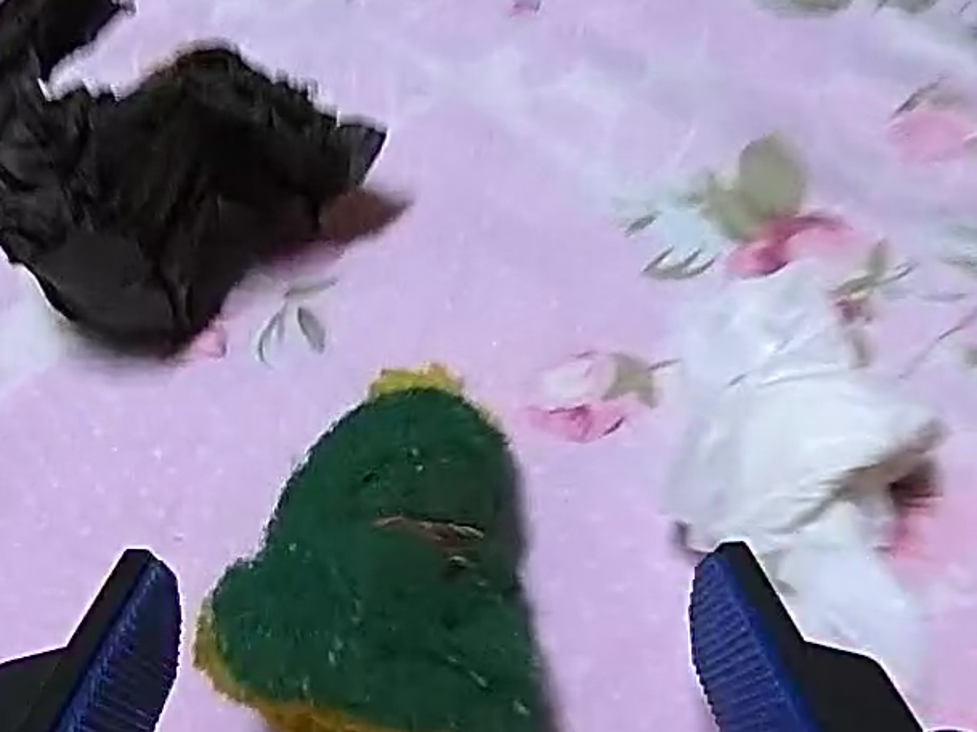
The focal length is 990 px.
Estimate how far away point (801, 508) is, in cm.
12.9
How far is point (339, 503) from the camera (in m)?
0.135
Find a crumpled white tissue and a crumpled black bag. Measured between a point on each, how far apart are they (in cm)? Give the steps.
Crumpled white tissue: pixel (791, 435), depth ≈ 13.6 cm
Crumpled black bag: pixel (141, 170), depth ≈ 17.9 cm
Offset across the image ≈ 11.6 cm
Depth offset = 17.9 - 13.6 = 4.3 cm
Straight-line distance = √(offset across the image² + depth offset²) = √(11.6² + 4.3²) = 12.4 cm
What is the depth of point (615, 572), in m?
0.151
